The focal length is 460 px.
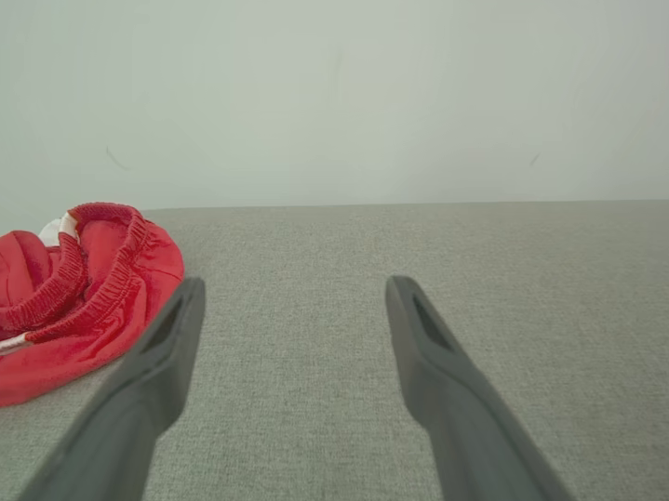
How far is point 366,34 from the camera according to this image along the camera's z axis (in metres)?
0.576

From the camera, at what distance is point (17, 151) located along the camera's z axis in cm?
61.1

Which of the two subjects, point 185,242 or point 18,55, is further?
point 18,55

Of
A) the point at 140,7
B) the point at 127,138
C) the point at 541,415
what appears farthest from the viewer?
the point at 127,138

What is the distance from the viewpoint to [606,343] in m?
0.280

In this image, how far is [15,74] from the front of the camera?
0.570 m

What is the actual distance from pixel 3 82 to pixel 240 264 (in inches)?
19.10

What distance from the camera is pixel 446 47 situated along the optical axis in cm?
58.6

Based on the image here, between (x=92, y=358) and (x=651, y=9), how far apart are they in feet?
2.312

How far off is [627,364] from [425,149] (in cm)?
42.5

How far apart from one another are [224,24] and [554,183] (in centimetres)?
48.6

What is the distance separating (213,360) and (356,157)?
1.414 feet

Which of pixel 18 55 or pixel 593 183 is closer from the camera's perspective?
pixel 18 55

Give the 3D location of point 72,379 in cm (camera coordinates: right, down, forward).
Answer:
(-15.4, 7.6, 24.7)

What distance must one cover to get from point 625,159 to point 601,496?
0.578 meters

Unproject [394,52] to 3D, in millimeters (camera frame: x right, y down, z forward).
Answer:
(72, -244, 585)

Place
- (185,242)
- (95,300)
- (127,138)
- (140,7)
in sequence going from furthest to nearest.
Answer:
(127,138)
(140,7)
(185,242)
(95,300)

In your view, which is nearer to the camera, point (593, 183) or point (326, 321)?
point (326, 321)

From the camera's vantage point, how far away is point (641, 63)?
1.980 ft

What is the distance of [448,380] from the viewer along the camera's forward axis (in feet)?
0.269

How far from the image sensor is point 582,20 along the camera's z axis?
22.88 inches

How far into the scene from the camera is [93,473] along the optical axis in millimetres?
59

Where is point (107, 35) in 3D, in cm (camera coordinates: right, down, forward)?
(-28.6, -27.2, 55.9)
